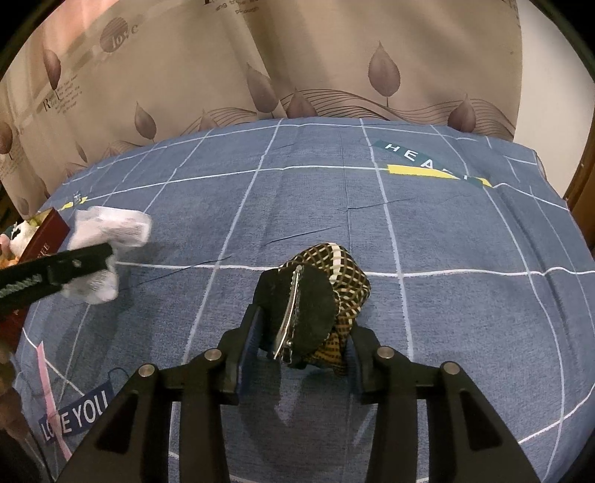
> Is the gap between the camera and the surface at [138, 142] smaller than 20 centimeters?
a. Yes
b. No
b
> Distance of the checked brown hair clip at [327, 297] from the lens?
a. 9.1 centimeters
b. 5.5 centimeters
a
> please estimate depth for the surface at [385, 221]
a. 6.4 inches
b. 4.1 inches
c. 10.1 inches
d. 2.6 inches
a
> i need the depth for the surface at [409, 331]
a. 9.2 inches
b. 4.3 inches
b
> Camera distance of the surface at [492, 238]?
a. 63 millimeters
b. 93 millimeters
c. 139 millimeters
c
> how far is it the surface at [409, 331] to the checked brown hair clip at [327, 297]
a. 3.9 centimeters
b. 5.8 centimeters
b
